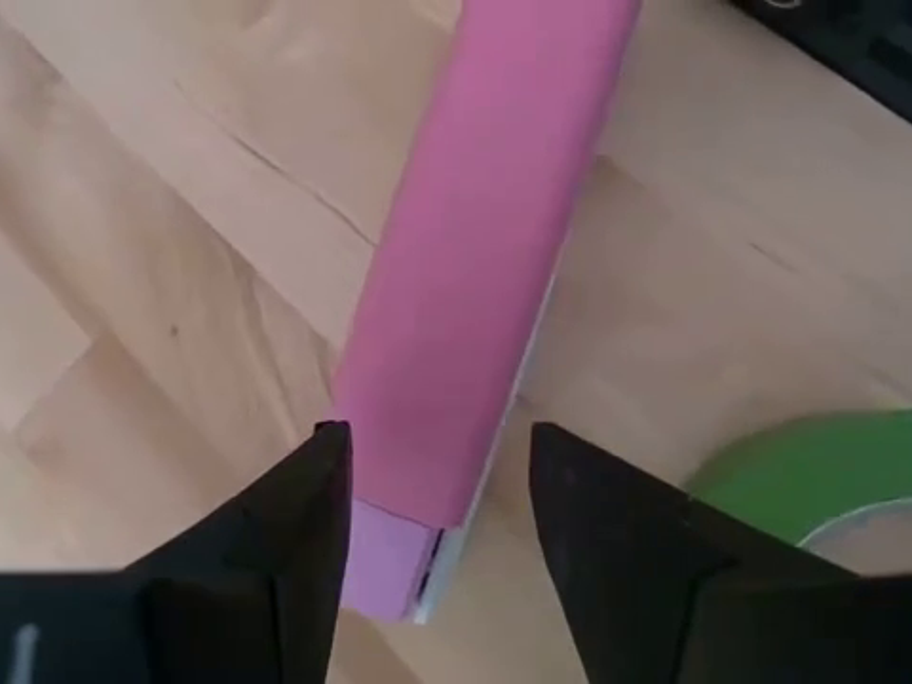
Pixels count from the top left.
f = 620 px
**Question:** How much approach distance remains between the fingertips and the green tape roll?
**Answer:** approximately 2.1 cm

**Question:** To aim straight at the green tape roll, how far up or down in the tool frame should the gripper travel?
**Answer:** 1.6 cm down

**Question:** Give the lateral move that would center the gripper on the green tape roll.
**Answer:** 8.6 cm right

